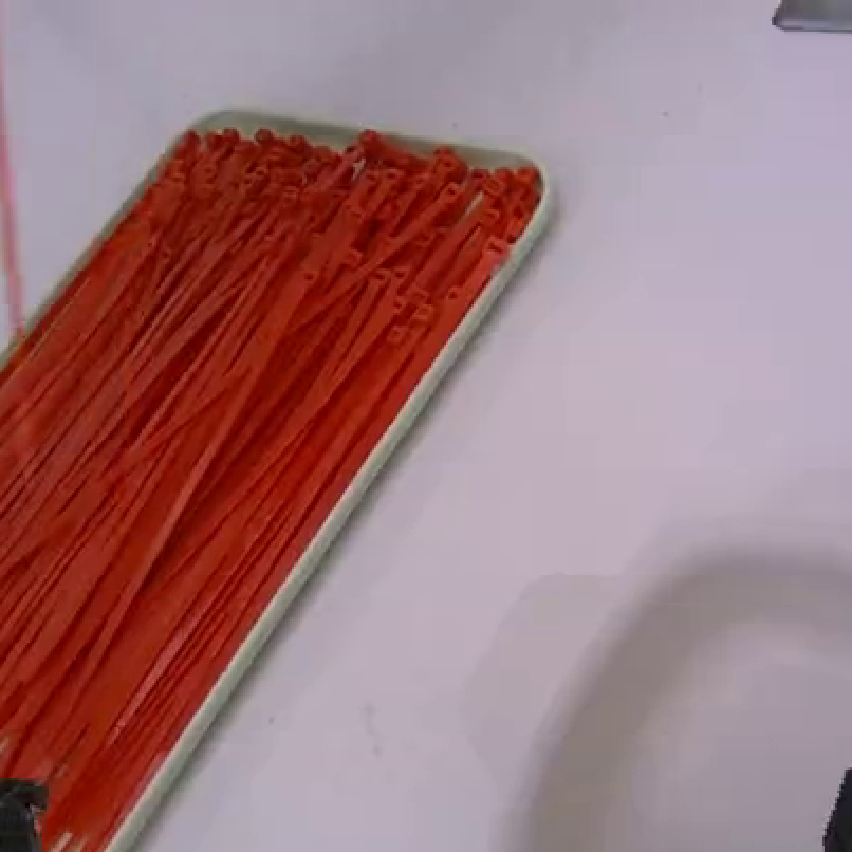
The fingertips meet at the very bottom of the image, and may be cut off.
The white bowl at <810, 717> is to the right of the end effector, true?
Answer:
Yes
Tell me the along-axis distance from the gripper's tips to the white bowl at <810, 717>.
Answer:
5 inches.
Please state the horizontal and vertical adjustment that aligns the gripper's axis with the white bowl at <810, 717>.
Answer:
Right 4 inches / down 3 inches.
